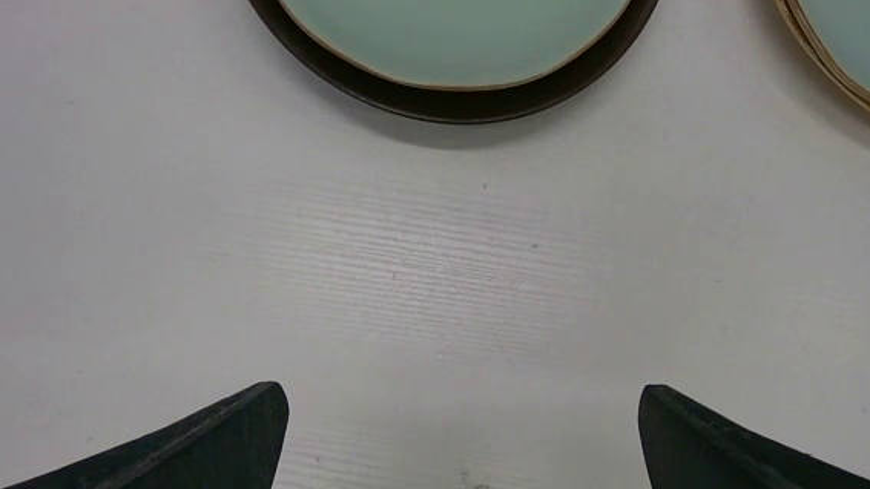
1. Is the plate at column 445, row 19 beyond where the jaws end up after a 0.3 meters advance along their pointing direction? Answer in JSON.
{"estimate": false}
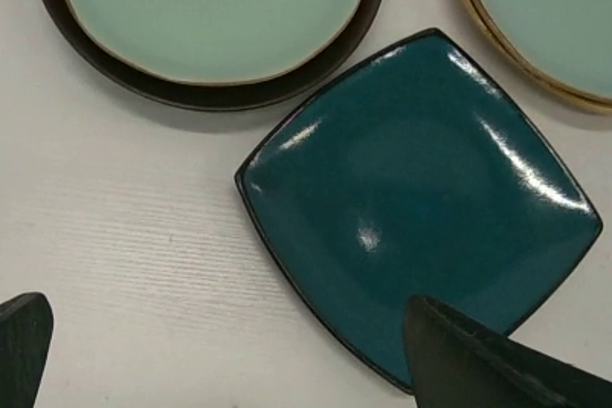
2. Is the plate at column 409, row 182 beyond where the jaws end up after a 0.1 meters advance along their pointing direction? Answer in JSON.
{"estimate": true}
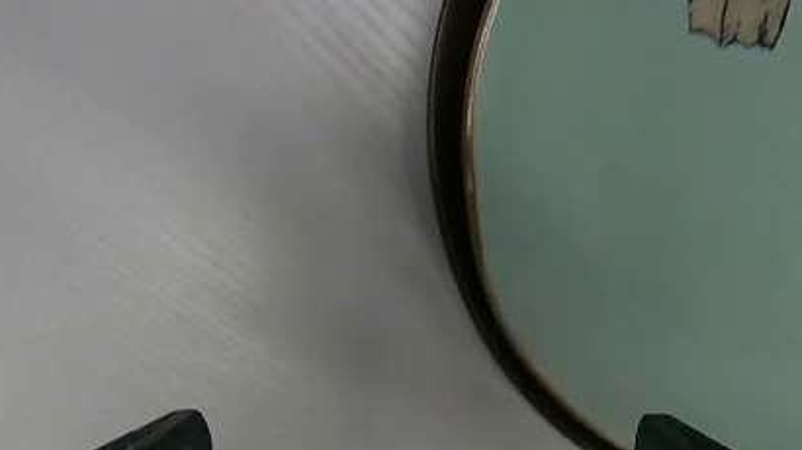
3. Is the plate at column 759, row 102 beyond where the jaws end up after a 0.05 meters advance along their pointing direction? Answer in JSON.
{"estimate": true}
